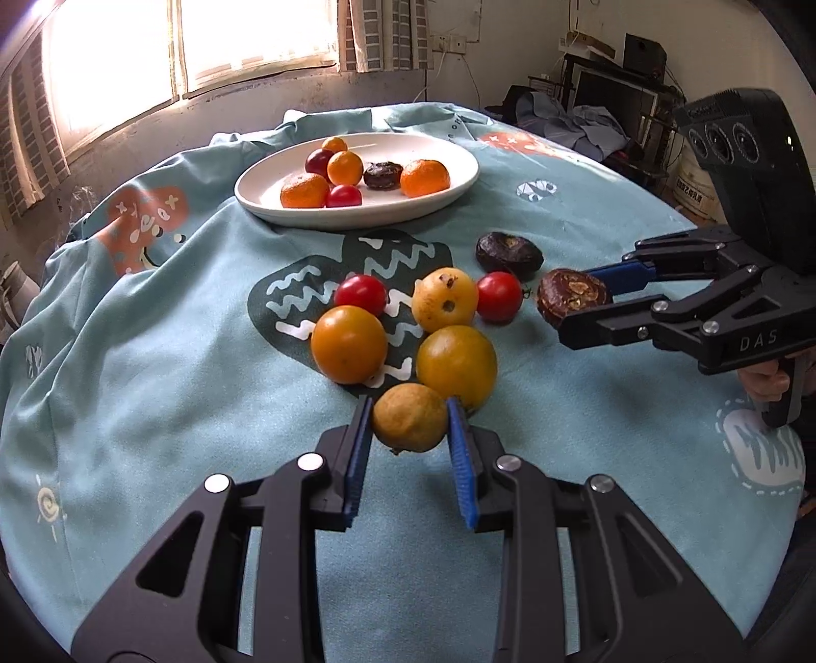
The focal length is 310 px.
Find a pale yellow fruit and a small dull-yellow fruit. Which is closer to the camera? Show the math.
Pale yellow fruit: at (443, 299), depth ≈ 16.3 cm
Small dull-yellow fruit: at (409, 417), depth ≈ 10.5 cm
Depths: 10.5 < 16.3
Closer: small dull-yellow fruit
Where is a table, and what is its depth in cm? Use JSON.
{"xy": [152, 387], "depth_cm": 14.0}
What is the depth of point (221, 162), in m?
0.311
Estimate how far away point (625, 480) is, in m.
0.115
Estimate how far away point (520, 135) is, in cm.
45.1
